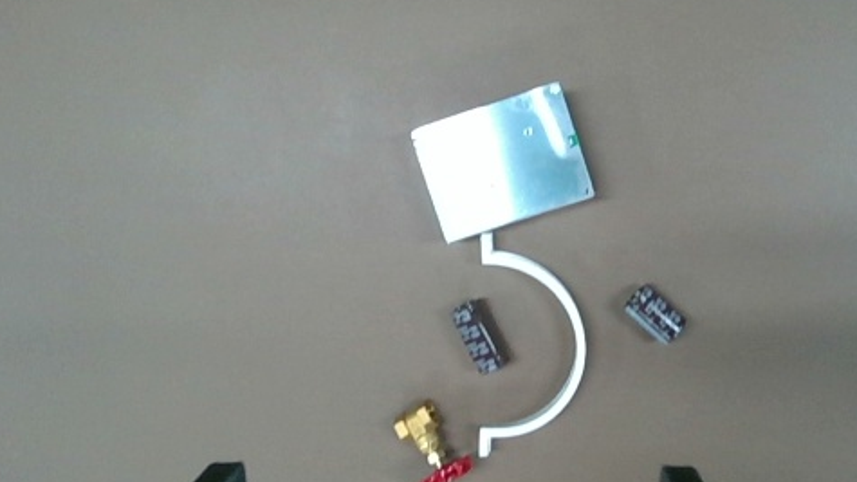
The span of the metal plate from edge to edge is 132mm.
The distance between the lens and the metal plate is 582mm.
